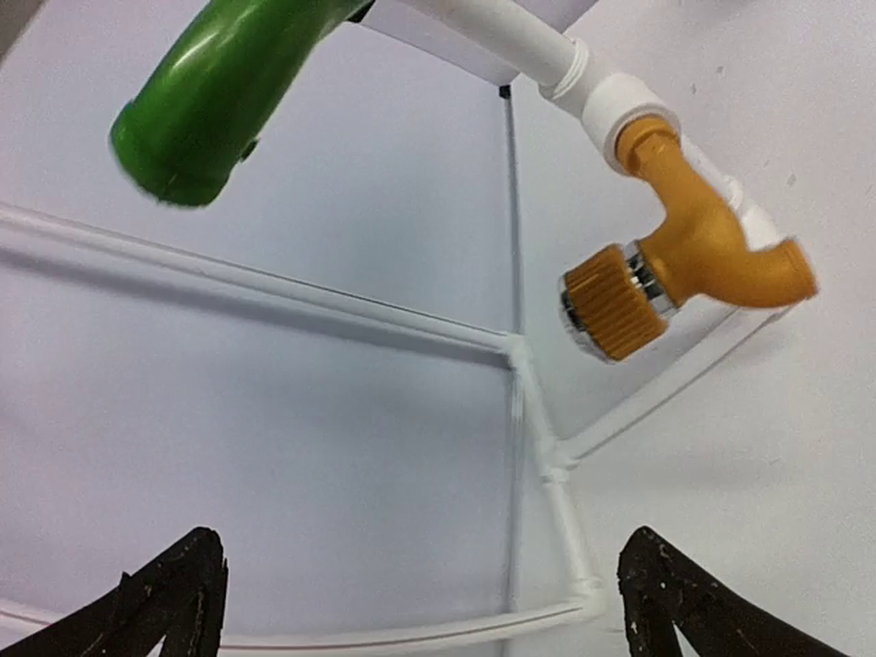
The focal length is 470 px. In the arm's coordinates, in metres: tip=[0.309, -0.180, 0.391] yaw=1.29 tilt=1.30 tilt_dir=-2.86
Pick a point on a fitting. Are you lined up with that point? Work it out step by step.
Fitting: pixel (619, 300)
Going straight down, the gripper lands at: (855, 488)
Error right in the picture ≈ 0.015 m, ignoring height (the point only appears left of the landing spot because of the viewpoint)
Error up in the picture ≈ 0.075 m
Picture right, in the arm's axes = (cos(yaw), sin(yaw)) = (cos(1.29), sin(1.29)) = (0.277, 0.961)
Picture up, in the arm's axes = (-sin(yaw), cos(yaw)) = (-0.961, 0.277)
Move = error right × picture right + error up × picture up = 0.015 × (0.277, 0.961) + 0.075 × (-0.961, 0.277) = (-0.068, 0.035) m
New position = tip + move = (0.309, -0.180) + (-0.068, 0.035) = (0.241, -0.145) m
Length of the move = √((-0.068)² + 0.035²) = 0.076 m
Lined up (within 0.02 m)? 0.076 ≥ 0.02, so no
